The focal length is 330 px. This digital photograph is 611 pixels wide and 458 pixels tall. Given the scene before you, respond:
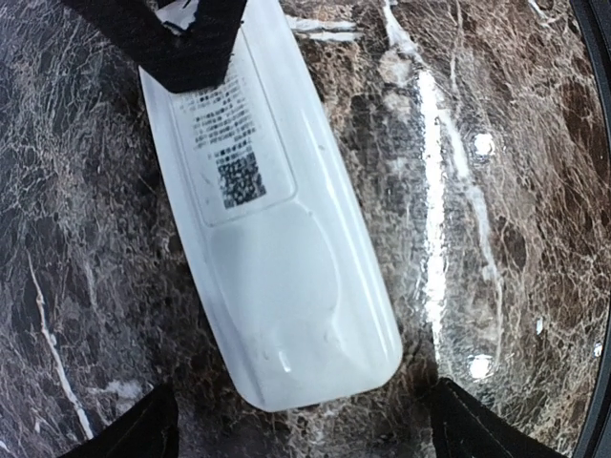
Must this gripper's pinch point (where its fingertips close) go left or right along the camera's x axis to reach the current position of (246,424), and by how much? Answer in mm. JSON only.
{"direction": "left", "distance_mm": 20}

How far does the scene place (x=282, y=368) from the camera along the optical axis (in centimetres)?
8.0

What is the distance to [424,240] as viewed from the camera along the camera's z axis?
0.095m

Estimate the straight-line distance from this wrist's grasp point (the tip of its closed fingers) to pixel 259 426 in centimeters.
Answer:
2.1

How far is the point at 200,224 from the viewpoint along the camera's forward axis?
8.0cm

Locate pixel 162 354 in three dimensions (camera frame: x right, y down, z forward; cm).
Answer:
(-4.6, 4.3, 10.0)

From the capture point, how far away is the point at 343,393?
81mm

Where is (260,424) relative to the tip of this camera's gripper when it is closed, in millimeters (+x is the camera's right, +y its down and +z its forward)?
(-15, 12, 6)

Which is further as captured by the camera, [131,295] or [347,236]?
[131,295]

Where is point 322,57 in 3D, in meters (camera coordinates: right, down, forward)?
(0.008, -0.057, 0.098)

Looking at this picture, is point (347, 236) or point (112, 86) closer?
point (347, 236)

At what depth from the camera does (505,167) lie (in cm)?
9.3

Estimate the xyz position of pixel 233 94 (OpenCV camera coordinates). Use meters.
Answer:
(-0.016, -0.034, 0.077)

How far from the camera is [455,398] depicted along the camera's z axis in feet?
0.251

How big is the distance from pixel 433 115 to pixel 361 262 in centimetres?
5.6

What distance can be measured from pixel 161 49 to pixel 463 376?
0.128 metres

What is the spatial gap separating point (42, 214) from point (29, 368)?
0.073 meters

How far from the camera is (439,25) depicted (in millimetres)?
95

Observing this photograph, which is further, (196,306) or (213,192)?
(196,306)

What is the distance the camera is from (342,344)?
0.260 feet

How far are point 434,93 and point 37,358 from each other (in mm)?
189

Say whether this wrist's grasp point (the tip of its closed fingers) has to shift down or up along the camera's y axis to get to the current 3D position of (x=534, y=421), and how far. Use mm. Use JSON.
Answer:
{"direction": "down", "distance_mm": 22}

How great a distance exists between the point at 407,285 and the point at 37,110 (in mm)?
164

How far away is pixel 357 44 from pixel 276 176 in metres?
0.060

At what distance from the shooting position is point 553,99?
92 millimetres
